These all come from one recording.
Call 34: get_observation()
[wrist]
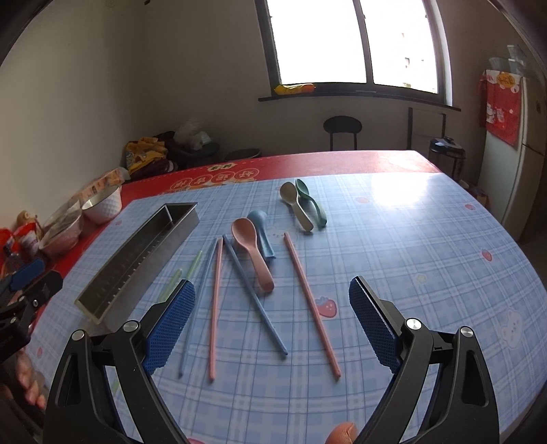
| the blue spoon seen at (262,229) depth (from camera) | 0.340 m |
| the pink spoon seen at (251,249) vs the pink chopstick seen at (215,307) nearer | the pink chopstick |
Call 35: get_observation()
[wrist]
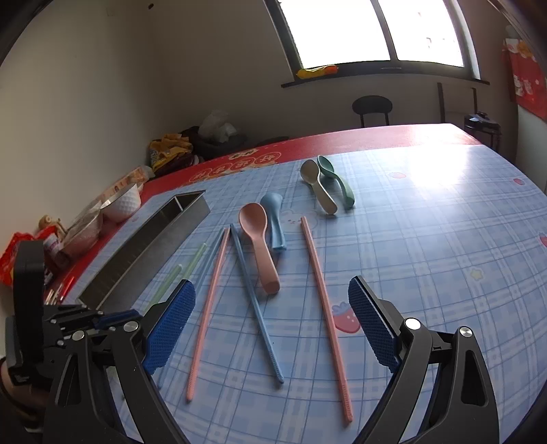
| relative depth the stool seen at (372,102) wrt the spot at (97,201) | 0.312 m |
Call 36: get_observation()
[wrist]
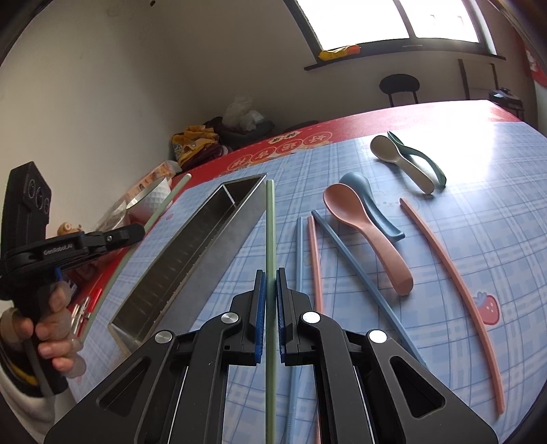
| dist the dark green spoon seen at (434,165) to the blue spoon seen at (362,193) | 0.102 m |
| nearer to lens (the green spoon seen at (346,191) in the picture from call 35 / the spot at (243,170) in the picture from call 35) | the green spoon seen at (346,191) in the picture from call 35 |
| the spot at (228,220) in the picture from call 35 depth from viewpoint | 0.327 m |
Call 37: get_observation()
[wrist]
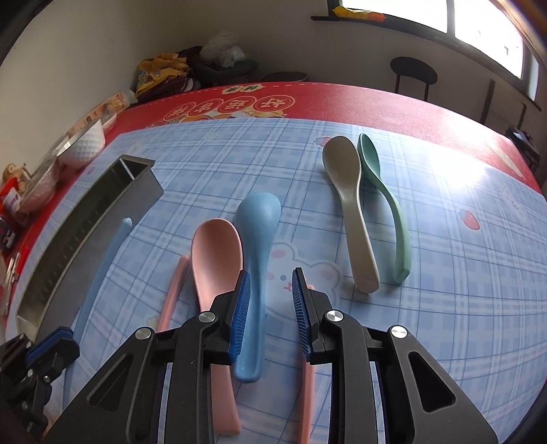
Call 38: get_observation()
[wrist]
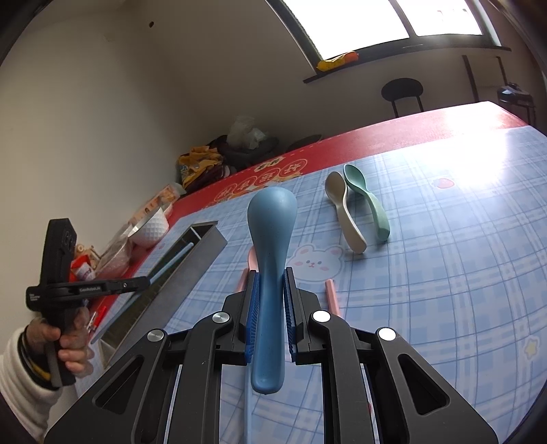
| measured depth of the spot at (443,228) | 0.149 m |
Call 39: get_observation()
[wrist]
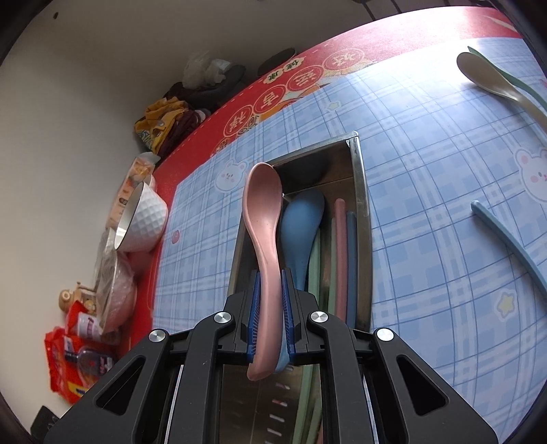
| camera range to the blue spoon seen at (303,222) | 0.152 m |
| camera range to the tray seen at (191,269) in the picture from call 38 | 0.285 m |
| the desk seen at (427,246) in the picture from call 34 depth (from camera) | 0.256 m |
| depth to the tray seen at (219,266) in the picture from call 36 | 0.225 m |
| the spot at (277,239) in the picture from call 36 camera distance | 0.241 m |
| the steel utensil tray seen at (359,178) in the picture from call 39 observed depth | 0.110 m |
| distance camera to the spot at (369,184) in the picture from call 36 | 0.223 m |
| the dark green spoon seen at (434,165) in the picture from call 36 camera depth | 0.185 m |
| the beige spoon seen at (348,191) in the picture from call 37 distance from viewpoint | 0.157 m |
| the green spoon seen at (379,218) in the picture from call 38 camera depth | 0.185 m |
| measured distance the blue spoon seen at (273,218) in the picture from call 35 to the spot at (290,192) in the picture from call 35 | 0.086 m |
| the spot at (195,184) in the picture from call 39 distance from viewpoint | 0.350 m |
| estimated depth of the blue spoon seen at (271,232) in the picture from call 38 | 0.129 m |
